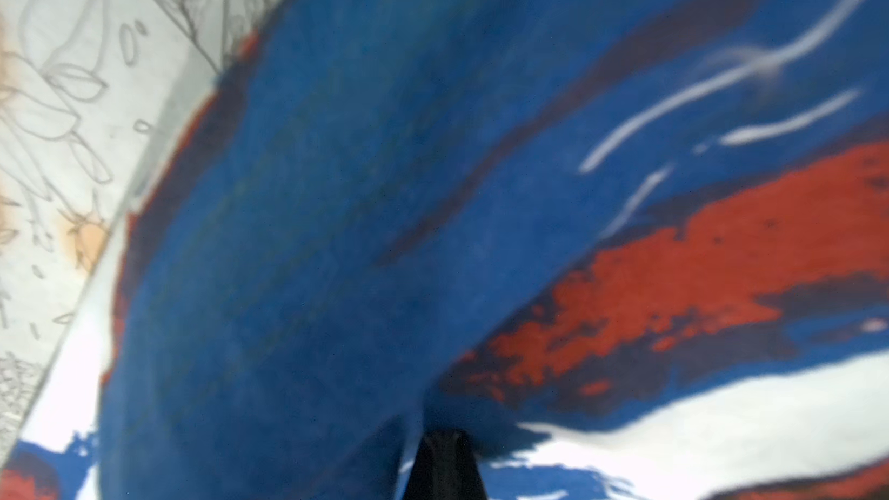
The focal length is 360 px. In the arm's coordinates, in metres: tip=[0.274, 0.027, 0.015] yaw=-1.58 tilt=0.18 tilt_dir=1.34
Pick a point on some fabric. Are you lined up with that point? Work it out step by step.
Fabric: at (709, 325)
Spot straight below the gripper: (445, 452)
Gap right in the image ≈ 0.049 m
Gap up in the image ≈ 0.047 m
Image right, in the arm's axes = (cos(yaw), sin(yaw)) = (cos(-1.58), sin(-1.58)) = (-0.009, -1.000)
Image up, in the arm's axes = (-sin(yaw), cos(yaw)) = (1.000, -0.009)
Move = gap right * image right + gap up * image up = 0.049 * (-0.009, -1.000) + 0.047 * (1.000, -0.009) = (0.047, -0.049) m
Target = tip + move = (0.274, 0.027) + (0.047, -0.049) = (0.321, -0.022) m
Length of the move = sqrt(0.047^2 + (-0.049)^2) = 0.068 m
Lined up (within 0.02 m)? 0.068 >= 0.02, so no
